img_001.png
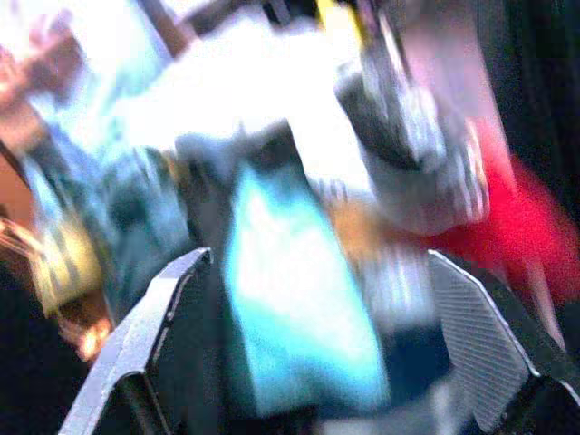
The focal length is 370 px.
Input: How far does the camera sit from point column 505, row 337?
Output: 7.4cm
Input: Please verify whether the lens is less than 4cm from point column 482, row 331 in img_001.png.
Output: no
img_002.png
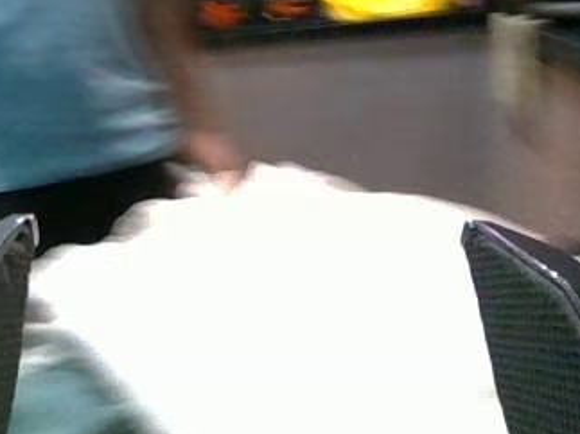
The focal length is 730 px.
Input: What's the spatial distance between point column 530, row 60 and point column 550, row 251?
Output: 110.2cm
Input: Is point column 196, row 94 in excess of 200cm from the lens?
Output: no
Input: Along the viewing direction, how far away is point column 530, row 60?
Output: 112.9cm
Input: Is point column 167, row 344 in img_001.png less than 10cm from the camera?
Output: yes
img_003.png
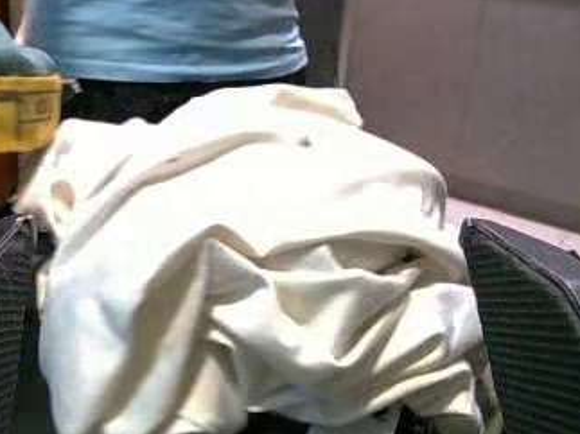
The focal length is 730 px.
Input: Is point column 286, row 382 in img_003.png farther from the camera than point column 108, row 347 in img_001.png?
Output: yes
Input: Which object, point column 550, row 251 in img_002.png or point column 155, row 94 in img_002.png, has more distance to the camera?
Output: point column 155, row 94 in img_002.png
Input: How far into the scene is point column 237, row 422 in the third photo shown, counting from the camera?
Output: 23.3cm
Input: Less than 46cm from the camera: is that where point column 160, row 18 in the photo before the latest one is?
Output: no
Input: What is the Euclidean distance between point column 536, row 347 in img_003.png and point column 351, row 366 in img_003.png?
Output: 12.8cm
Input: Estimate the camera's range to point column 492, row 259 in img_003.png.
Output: 11.1cm
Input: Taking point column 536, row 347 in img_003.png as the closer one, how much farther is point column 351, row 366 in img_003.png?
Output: 12.5cm
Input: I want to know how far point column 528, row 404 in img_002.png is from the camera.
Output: 10.0cm
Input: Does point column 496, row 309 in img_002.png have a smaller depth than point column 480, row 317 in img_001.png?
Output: no
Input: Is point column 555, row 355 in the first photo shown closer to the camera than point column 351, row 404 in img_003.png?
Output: yes
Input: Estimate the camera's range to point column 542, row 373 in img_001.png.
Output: 6.6cm
